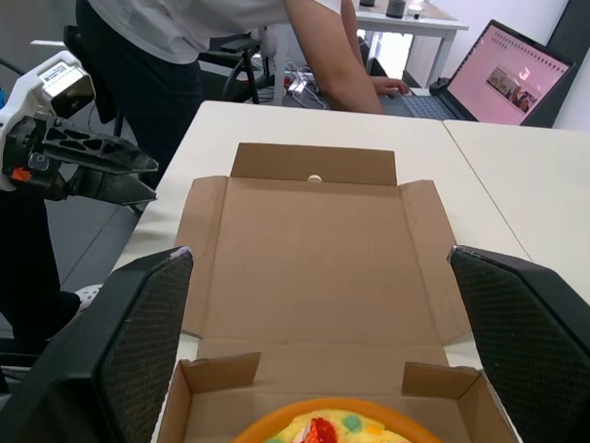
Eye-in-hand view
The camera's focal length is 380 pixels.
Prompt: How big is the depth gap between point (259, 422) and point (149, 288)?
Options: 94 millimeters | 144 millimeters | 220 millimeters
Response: 144 millimeters

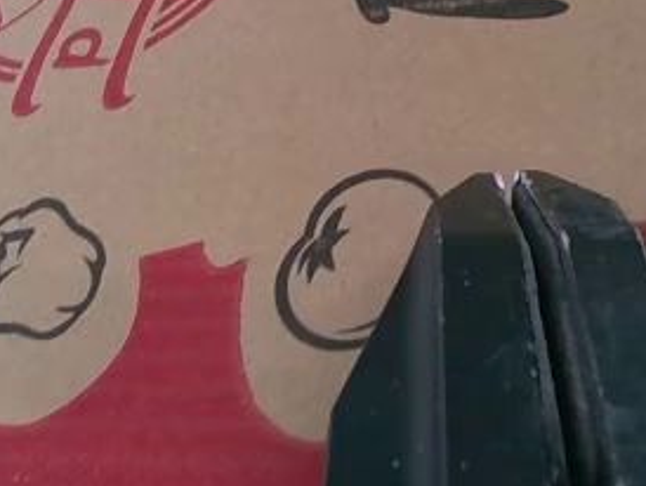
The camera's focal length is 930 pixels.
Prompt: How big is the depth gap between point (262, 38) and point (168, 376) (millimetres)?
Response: 23 millimeters.

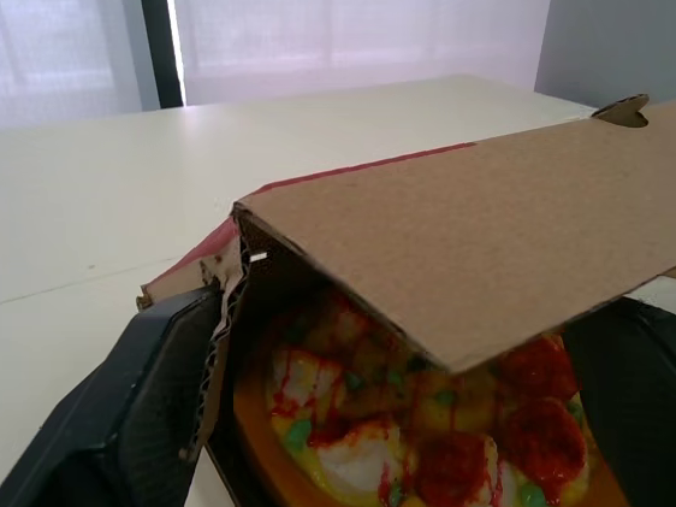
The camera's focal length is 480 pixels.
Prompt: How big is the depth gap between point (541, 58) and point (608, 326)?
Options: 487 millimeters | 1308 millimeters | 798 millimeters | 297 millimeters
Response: 798 millimeters

